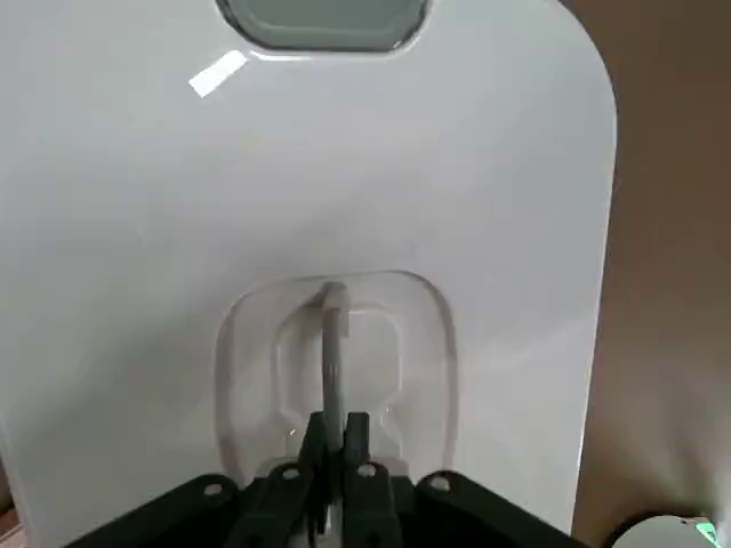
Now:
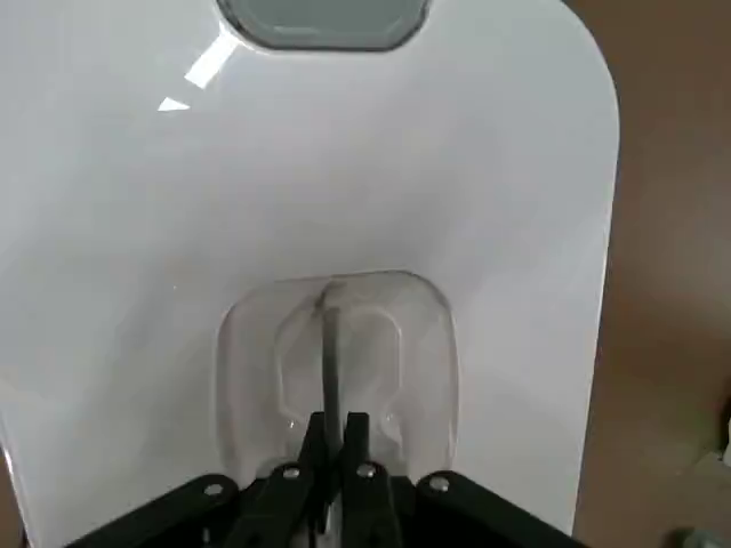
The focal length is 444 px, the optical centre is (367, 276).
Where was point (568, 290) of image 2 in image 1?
[577, 370]
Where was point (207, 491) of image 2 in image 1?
on the gripper
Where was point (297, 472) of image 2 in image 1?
on the gripper
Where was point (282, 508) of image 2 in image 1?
on the gripper
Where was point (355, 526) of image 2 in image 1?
on the gripper
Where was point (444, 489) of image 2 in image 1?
on the gripper
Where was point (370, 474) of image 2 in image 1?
on the gripper
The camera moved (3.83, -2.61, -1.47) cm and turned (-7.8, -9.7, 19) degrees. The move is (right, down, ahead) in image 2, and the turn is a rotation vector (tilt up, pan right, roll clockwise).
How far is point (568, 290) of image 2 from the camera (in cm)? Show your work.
Match in image 1: (577, 370)
Lens distortion: small
Without the rotation = (577, 370) rotated by (7.8, 9.7, -19) degrees = (686, 223)
Shift in x = 686 - 568 = 118 px
Pixels from centre = 686 - 367 = 319 px
Depth = (focal length · move right - pixels from centre · move ahead) / shift = (444 · 3.83 - 319 · (-1.47)) / 118 = (1700.52 - (-468.93)) / 118 = 2169.45 / 118 = 18.4 cm
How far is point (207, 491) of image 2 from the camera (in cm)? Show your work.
Match in image 1: it moves with the camera, so can't triangulate
Estimated depth ≈ 10.2 cm
